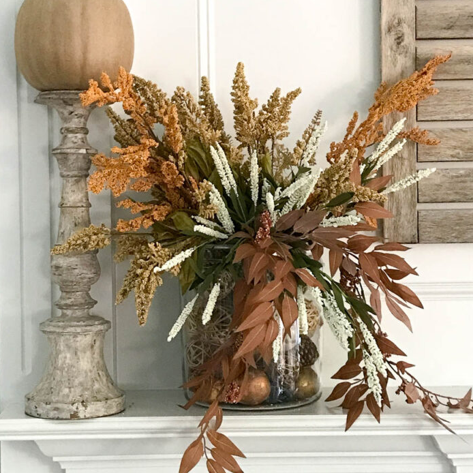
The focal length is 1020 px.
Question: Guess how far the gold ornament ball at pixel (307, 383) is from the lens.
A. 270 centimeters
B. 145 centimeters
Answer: B

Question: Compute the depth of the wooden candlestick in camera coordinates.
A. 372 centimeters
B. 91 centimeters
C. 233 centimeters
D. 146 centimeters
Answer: D

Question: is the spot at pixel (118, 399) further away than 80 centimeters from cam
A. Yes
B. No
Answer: A

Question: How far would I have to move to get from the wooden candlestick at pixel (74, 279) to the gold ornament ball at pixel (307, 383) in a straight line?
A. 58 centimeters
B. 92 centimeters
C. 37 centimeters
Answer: C

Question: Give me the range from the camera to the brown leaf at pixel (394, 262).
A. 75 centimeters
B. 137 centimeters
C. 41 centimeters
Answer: B

